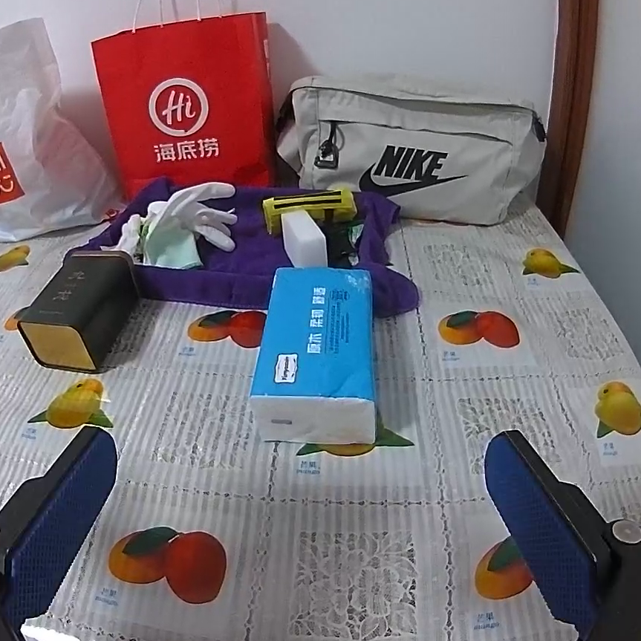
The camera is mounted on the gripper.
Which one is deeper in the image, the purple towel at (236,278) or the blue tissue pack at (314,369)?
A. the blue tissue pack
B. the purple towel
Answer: B
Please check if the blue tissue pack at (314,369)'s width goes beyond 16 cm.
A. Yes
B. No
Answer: B
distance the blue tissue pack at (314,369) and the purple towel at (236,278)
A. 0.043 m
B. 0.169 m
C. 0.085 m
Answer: B
